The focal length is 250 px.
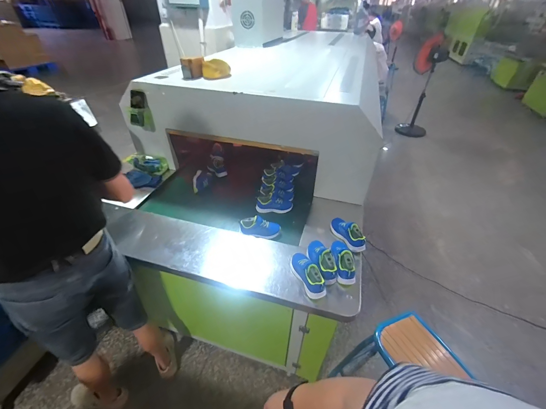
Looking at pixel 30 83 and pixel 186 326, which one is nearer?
pixel 30 83

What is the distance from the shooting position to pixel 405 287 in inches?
66.55

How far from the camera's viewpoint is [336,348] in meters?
1.34

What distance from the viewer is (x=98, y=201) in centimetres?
72.2

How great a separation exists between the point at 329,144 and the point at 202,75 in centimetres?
70.0

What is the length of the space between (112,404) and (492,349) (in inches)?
72.96

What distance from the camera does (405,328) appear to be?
0.87 meters

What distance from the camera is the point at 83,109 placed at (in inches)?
43.30

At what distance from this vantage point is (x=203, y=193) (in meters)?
1.31

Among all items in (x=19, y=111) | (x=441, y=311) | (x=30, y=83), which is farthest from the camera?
(x=441, y=311)

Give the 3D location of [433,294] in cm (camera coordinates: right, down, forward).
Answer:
(101.9, 57.3, 160.8)

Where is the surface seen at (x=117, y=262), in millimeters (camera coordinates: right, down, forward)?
(-527, 198, 862)

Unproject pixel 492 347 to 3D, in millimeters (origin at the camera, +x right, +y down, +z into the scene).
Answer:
(1120, 730, 1294)

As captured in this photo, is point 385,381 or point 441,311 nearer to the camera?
point 385,381

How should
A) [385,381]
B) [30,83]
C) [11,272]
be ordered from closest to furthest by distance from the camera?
1. [385,381]
2. [11,272]
3. [30,83]

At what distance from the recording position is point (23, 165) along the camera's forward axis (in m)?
0.49

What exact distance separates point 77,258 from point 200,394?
0.92 m

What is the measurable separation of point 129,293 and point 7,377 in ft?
2.46

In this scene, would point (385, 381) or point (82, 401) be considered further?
point (82, 401)

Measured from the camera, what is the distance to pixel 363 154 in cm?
108.4

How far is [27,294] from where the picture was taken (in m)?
0.64

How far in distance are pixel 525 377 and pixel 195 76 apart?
7.269ft

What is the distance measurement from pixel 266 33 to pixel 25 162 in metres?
2.02
